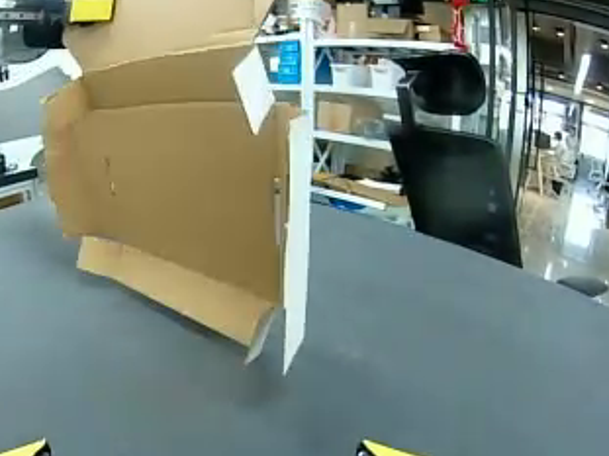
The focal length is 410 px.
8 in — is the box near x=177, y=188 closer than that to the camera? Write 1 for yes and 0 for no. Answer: 0
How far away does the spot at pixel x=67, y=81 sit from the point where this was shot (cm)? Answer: 284.7 cm
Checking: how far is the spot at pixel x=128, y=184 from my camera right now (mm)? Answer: 348 mm
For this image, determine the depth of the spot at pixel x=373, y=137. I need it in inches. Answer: 110.7 in
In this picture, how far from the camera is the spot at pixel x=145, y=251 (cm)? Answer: 38.1 cm
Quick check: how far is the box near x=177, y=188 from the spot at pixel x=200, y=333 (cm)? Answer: 12.1 cm
